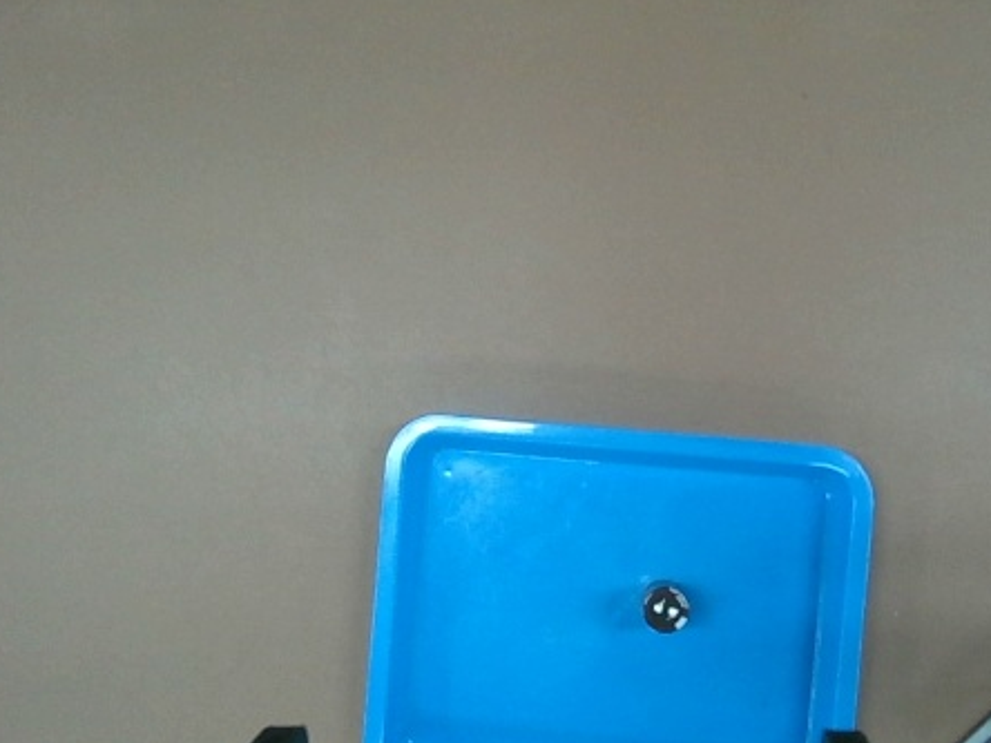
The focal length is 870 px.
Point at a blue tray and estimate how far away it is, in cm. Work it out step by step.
Location: (530, 688)
Endpoints: (376, 602), (861, 643)
Size in pixels = sqrt((861 - 376)^2 + (643 - 602)^2) = 487 px
Actual size: about 33.4 cm
Distance = focal length * actual size / size in pixels = 870 * 33.4 / 487 = 59.7 cm
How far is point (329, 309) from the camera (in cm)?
62.1
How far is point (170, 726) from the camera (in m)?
0.618
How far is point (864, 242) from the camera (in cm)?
62.2
